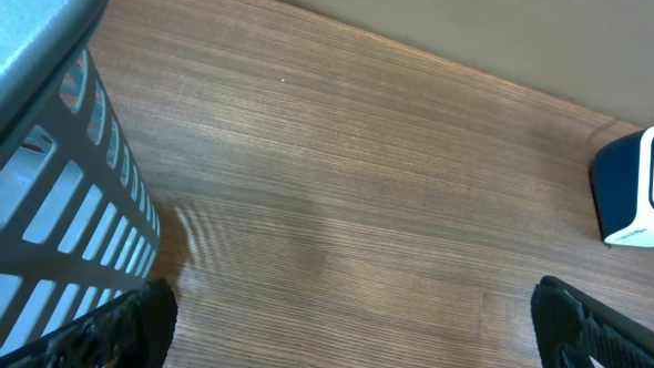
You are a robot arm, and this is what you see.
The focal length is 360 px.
Q1. gripper has to go left to reach the grey slatted basket located at <80, 223>? Write 1 for yes and 0 for no.
A1. 1

Q2. how much further forward from the fingertips to the grey slatted basket located at <80, 223>
Tell me briefly.
A2. 4.8 centimetres from the fingertips.

